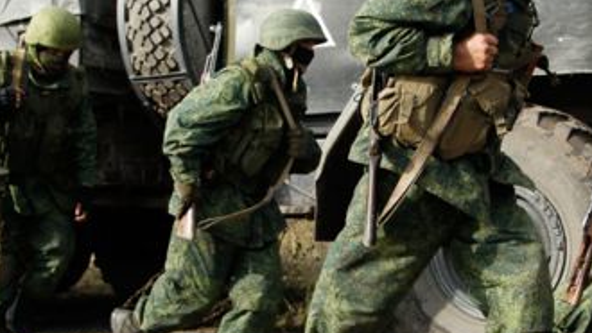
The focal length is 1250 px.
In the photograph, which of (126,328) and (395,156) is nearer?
(395,156)

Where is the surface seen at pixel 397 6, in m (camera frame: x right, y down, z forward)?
(0.31, -0.50, 3.85)

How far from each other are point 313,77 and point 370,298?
2.52 metres

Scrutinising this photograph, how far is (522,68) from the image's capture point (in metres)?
4.09

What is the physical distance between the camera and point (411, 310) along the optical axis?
5.58 meters

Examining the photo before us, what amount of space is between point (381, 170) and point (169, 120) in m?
1.72

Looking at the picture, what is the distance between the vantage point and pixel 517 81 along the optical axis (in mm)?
4062

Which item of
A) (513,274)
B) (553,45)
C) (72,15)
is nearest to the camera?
(513,274)

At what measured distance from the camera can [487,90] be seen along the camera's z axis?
389cm

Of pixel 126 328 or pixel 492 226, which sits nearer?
pixel 492 226

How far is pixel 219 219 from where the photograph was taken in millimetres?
5535

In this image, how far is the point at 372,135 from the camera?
398 cm

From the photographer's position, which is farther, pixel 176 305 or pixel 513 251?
pixel 176 305

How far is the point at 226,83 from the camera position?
543 cm

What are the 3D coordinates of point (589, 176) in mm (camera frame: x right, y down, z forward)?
(1226, 41, 5203)

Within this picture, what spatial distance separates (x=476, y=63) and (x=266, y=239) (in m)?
2.11

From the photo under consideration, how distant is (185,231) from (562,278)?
1630 mm

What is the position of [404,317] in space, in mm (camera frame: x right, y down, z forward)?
(486, 678, 5605)

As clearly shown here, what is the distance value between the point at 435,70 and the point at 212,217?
197 centimetres

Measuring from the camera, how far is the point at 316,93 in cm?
635

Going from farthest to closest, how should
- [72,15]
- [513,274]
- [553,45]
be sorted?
[72,15] > [553,45] > [513,274]

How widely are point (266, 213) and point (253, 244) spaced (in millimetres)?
173

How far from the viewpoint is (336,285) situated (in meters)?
4.00
